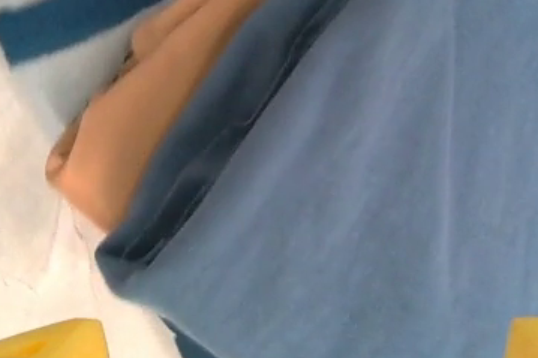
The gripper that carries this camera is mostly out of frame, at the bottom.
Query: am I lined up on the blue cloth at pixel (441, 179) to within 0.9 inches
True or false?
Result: False.
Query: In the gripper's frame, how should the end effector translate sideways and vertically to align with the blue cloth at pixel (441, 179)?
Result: Right by 1.9 inches, down by 1.2 inches.
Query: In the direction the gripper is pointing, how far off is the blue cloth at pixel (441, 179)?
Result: 4.1 inches.
